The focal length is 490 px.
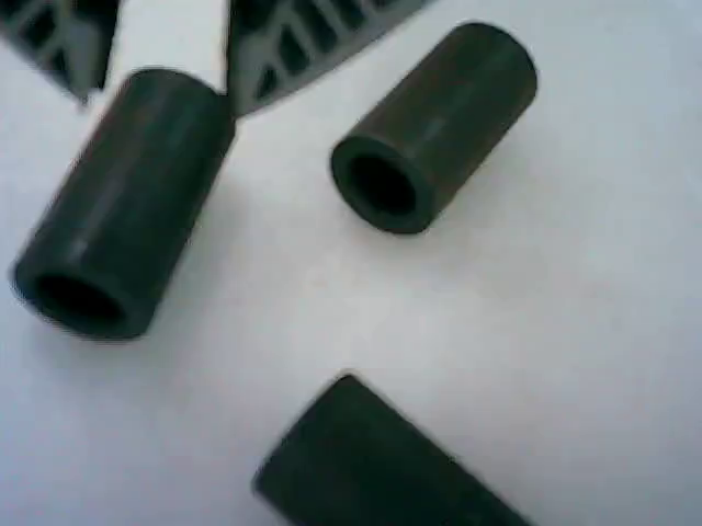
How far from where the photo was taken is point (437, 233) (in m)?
0.174

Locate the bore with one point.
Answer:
(378, 186)
